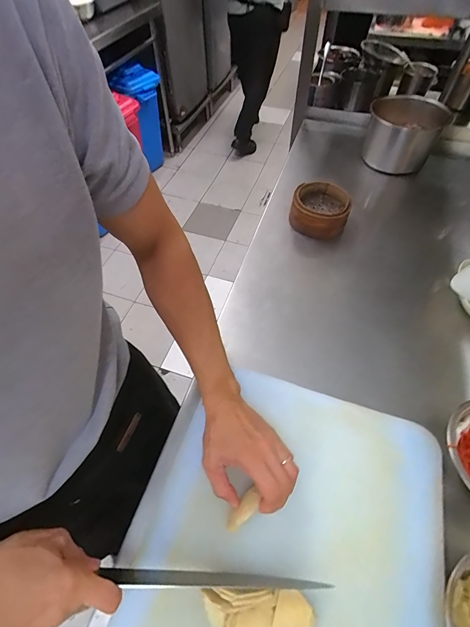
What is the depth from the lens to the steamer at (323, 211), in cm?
71.2
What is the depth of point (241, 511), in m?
0.358
